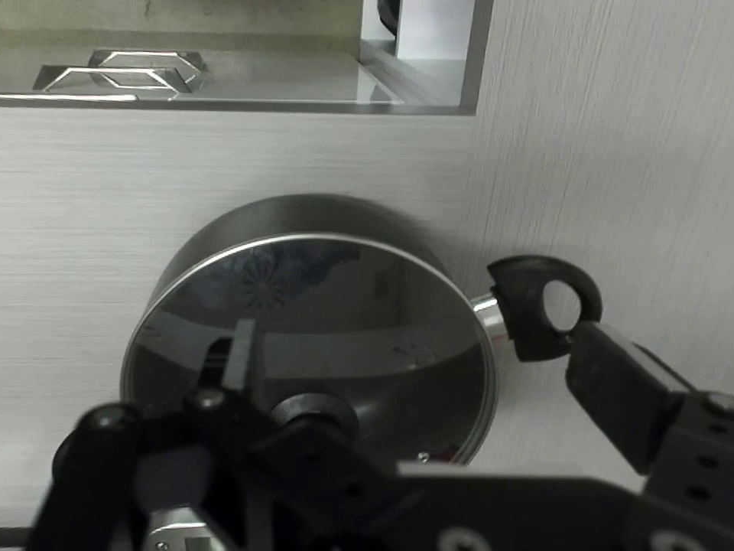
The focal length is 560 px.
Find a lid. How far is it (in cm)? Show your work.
Position in the image: (371, 358)
Endpoints: (150, 308), (493, 371)
Apparent span = sqrt((493 - 150)**2 + (371 - 308)**2) = 349 px
Physical span ~ 22.0 cm
Depth = focal length * physical span / apparent span = 560 * 22.0 / 349 = 35.3 cm
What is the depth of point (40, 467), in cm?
53.1
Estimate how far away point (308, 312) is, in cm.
34.9
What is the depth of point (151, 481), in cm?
10.9
